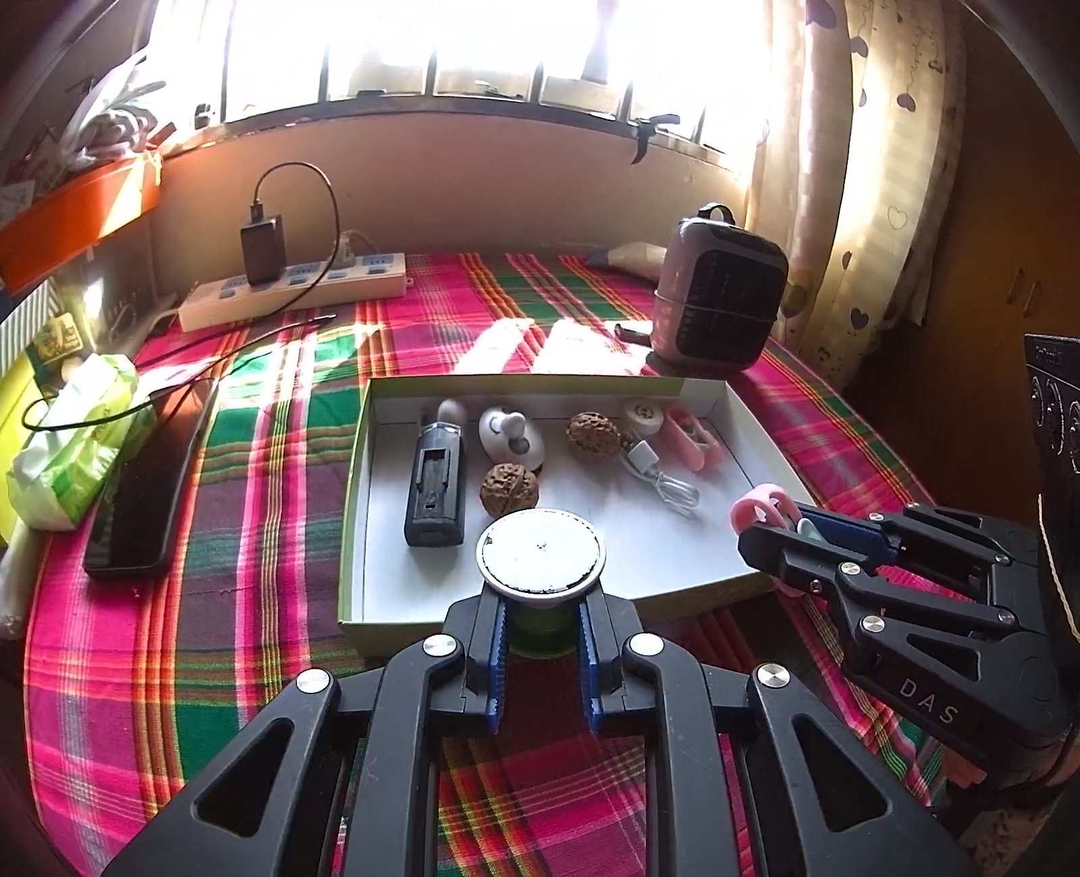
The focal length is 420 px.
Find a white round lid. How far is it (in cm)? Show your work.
Position in the image: (541, 552)
Endpoints: (476, 558), (605, 558)
Span in pixels = 605 - 476 = 129 px
Actual span: about 3.3 cm
Depth = focal length * actual span / span in pixels = 420 * 3.3 / 129 = 10.7 cm
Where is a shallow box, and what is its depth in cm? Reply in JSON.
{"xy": [354, 513], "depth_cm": 16.4}
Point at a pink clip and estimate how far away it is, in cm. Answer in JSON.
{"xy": [759, 506], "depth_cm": 14.3}
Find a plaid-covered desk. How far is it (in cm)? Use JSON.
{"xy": [223, 539], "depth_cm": 16.9}
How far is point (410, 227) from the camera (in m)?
0.468
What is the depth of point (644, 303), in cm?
45.7
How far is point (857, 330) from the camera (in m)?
0.699
